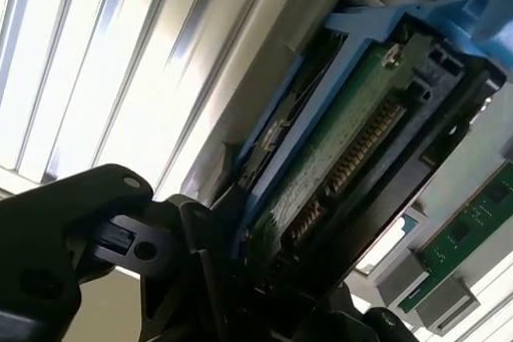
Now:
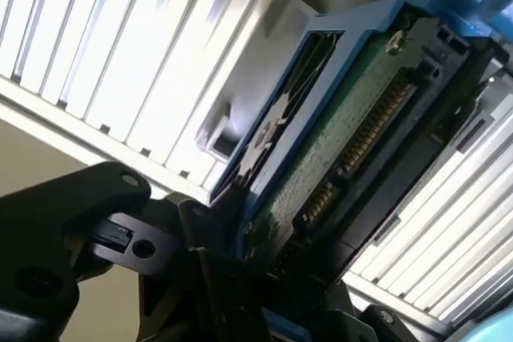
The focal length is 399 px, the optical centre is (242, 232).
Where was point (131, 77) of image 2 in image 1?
[77, 111]
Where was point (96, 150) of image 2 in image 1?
hidden
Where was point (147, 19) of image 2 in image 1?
[93, 24]
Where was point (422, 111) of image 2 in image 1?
moved
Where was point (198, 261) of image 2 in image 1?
on the gripper
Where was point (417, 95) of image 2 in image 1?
moved
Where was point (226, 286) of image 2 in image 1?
on the gripper
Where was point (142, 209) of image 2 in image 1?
on the gripper
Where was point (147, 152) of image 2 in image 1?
hidden
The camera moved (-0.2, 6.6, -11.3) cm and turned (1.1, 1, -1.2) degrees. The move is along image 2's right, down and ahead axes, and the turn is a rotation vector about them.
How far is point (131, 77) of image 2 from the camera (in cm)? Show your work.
Same point in image 1: (77, 111)
Lens distortion: small
With the camera's turn undone = (77, 111) rotated by (-1.1, -1, 1.2) degrees = (72, 115)
Shift in x = 72 − 131 = -59 px
Pixels from centre = 72 − 242 = -170 px
Depth = (focal length × move right − pixels from centre × move ahead) / shift = (399 × (-0.2) − (-170) × (-11.3)) / (-59) = (-79.8 − 1921) / (-59) = -2000.8 / (-59) = 33.9 cm
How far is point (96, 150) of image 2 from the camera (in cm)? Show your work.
Same point in image 1: hidden, so can't triangulate
Estimated depth ≈ 37.6 cm
